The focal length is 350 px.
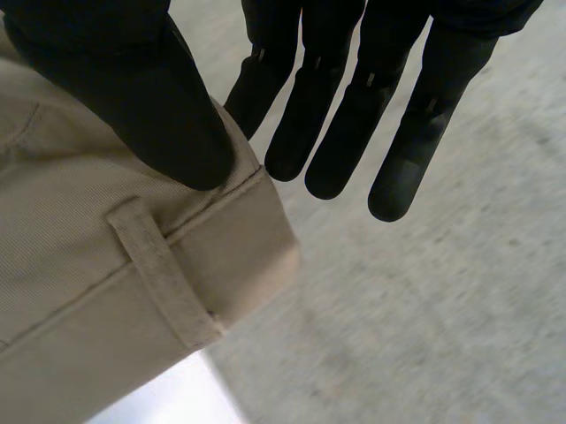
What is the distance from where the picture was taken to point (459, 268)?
1.543 feet

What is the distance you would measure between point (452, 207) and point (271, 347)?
0.32 m

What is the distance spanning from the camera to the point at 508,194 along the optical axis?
472 millimetres

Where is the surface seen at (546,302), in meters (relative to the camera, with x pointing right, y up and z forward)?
(0.347, -0.122, 0.448)

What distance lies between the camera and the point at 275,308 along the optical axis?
504 millimetres

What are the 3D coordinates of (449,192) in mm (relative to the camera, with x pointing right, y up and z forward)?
(237, 24, 485)

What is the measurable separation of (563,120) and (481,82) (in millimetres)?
118

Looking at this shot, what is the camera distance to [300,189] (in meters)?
0.52

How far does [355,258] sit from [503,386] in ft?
0.81

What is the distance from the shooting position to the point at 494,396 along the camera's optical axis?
1.457 ft

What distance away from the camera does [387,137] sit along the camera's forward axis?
51.3 centimetres

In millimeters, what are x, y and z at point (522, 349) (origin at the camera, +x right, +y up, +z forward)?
(313, -182, 446)

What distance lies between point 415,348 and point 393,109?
340 mm

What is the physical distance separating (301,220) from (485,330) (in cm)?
28.7

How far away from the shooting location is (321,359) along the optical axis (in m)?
0.48

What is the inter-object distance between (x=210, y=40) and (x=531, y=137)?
0.51m

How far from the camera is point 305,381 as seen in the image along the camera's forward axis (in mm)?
485

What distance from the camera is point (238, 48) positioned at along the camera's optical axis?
1.846ft
